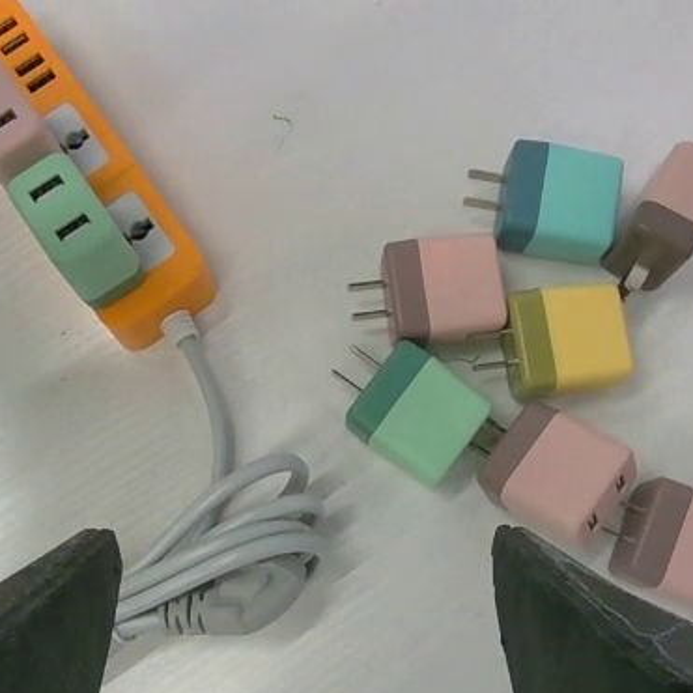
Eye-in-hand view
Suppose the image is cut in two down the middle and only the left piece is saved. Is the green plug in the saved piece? yes
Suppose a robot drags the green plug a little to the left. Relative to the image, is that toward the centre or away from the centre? away from the centre
